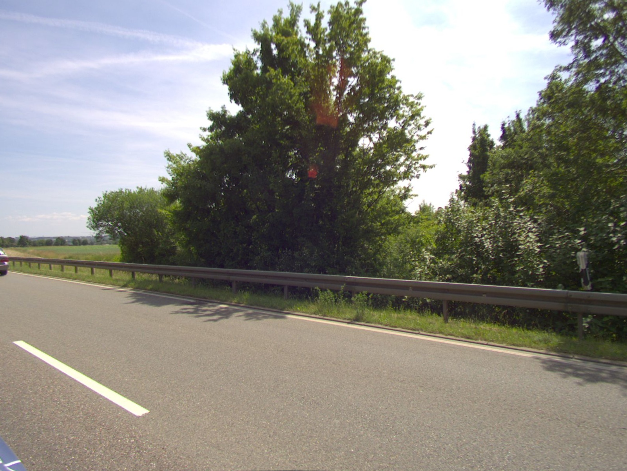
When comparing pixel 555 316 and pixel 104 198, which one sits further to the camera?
pixel 104 198

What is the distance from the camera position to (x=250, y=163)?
1312cm

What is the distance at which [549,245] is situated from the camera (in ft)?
27.4

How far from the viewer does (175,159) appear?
48.5 ft

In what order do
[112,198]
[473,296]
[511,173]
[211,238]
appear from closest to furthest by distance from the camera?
[473,296] → [211,238] → [511,173] → [112,198]

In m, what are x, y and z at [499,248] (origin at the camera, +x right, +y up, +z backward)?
(4.08, -0.28, -8.88)

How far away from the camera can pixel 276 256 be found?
1317 centimetres

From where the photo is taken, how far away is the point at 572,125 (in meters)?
8.82

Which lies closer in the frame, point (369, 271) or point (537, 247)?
point (537, 247)

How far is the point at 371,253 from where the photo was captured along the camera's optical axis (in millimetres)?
12438

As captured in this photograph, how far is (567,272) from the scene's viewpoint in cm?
790

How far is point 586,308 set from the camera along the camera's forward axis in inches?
235

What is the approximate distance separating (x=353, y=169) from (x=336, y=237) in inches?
90.8

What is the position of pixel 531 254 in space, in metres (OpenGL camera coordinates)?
(4.55, -0.39, -8.49)

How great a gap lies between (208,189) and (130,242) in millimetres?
27122

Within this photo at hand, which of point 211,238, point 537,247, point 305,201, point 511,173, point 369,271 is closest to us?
point 537,247

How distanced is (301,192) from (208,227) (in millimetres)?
4179

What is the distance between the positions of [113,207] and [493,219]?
33.0 meters

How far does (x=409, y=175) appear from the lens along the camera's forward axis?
469 inches

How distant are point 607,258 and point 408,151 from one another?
6018mm

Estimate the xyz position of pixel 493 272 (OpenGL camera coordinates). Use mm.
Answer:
(4574, -925, -10230)

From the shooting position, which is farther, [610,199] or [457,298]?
[610,199]

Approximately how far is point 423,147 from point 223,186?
6.98 m
